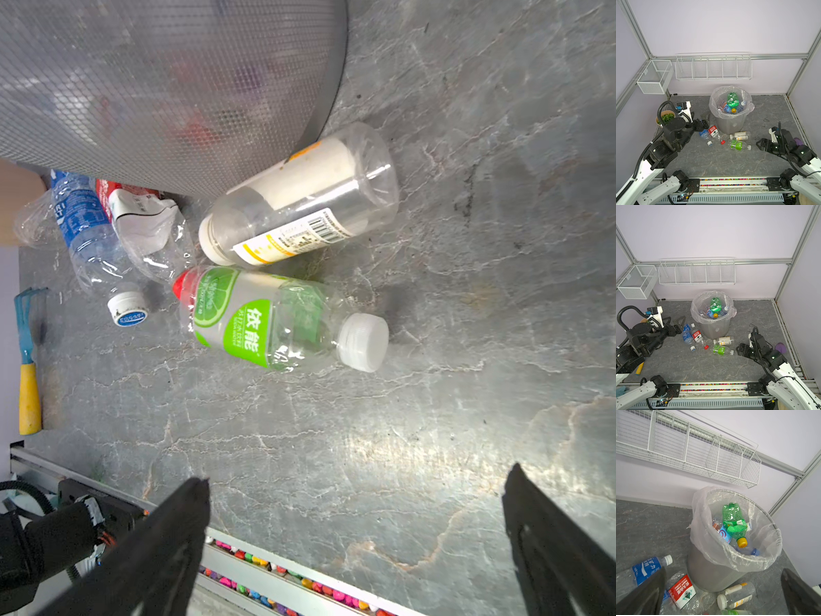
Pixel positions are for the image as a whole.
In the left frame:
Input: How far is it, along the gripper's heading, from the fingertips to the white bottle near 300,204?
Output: Still 0.150 metres.
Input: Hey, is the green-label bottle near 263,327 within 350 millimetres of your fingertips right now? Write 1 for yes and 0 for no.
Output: 1
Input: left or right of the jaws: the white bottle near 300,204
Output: I'm going with left.
